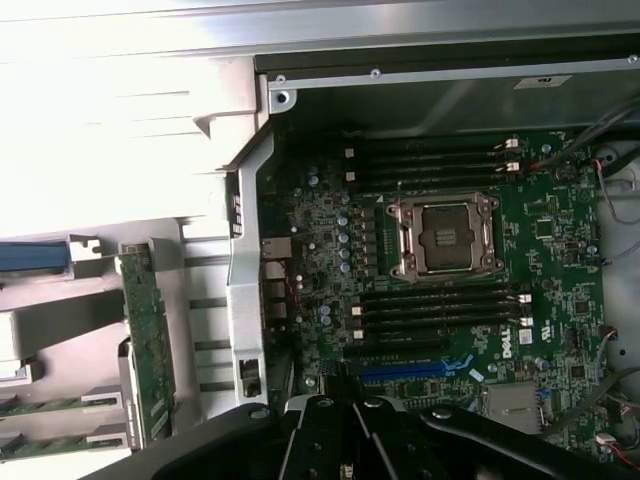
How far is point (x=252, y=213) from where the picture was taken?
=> 22.1 cm
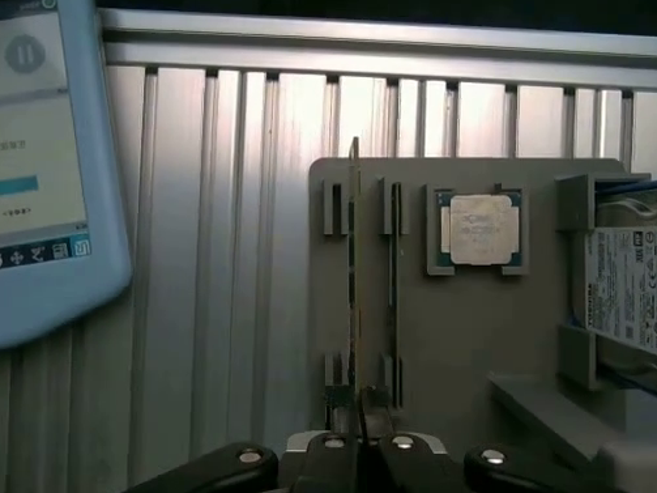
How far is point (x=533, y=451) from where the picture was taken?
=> 33.5 cm
